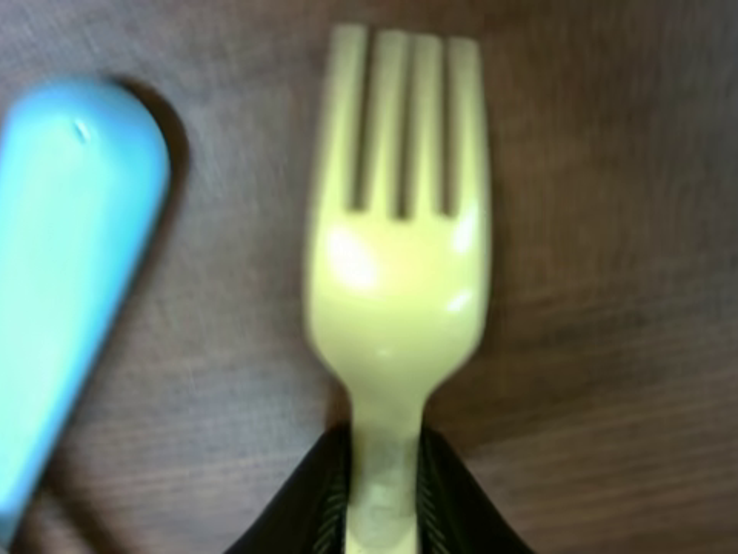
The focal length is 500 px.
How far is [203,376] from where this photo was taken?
0.304ft

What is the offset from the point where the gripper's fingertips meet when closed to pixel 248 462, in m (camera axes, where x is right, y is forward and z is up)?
(-0.027, 0.005, -0.003)

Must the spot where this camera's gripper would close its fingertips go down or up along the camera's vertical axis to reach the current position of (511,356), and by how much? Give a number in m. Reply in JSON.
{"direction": "up", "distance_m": 0.020}

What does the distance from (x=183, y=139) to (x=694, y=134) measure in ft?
0.253

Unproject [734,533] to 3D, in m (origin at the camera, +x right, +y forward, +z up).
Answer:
(0.077, 0.102, -0.054)

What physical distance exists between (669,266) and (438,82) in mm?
49

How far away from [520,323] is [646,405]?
30mm

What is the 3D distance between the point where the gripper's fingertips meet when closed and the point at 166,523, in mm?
51

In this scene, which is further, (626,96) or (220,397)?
(220,397)

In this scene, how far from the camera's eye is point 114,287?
81 mm

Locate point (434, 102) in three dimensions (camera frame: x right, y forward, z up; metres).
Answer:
(0.009, 0.070, 0.025)

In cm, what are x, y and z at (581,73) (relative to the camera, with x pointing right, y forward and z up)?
(3.1, 7.0, 2.9)

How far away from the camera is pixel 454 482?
0.070 m

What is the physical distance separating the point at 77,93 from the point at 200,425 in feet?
0.200

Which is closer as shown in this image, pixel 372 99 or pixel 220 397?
pixel 372 99

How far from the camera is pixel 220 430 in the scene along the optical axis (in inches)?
3.82

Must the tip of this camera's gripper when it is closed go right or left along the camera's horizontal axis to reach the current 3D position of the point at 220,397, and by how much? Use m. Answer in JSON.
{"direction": "left", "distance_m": 0.030}

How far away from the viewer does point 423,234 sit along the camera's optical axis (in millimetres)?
75

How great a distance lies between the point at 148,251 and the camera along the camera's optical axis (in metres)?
0.084

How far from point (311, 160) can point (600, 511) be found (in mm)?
90

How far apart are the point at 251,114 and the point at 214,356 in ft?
0.141

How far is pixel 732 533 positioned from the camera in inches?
4.00

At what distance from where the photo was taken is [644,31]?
2.67 inches

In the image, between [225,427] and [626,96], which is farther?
[225,427]

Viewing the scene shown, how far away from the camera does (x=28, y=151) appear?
0.071 meters
